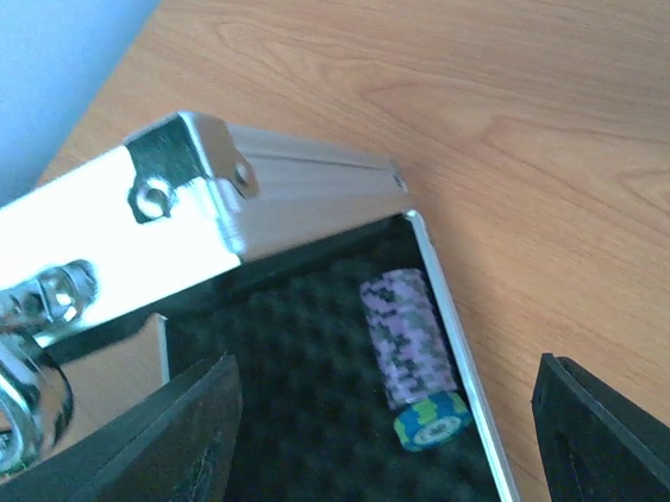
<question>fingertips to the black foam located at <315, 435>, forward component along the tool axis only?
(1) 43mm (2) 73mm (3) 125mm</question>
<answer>(3)</answer>
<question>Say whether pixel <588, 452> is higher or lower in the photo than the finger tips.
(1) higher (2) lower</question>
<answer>(2)</answer>
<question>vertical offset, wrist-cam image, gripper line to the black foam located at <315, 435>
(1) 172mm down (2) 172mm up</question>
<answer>(1)</answer>
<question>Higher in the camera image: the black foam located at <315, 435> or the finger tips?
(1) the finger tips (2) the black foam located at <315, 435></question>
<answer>(1)</answer>
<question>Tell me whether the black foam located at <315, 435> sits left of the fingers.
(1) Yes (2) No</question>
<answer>(1)</answer>
